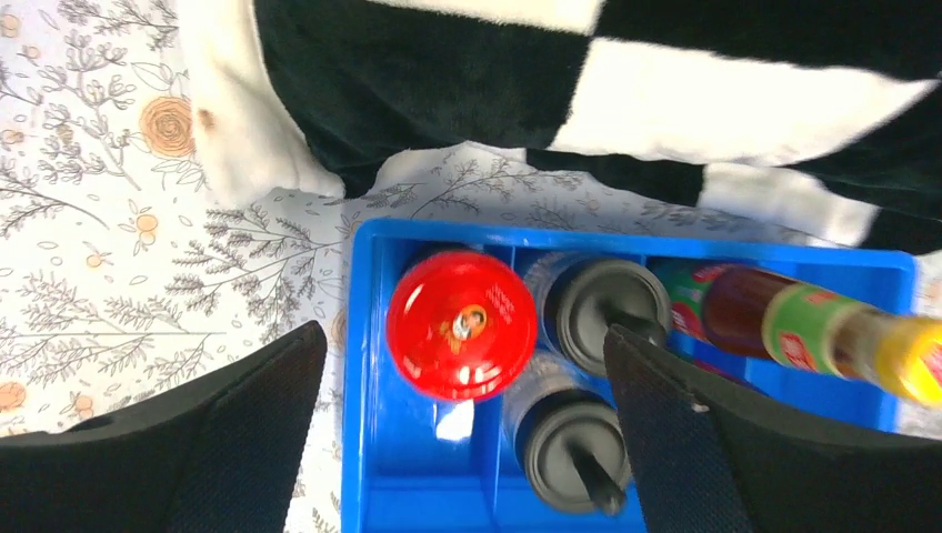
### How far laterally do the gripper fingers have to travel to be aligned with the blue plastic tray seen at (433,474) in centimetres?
left: 2.7 cm

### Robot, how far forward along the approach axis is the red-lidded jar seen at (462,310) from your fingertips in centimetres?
roughly 3.7 cm

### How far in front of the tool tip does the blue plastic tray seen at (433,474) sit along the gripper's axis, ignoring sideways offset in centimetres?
roughly 3.0 cm

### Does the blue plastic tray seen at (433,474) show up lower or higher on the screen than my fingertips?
lower

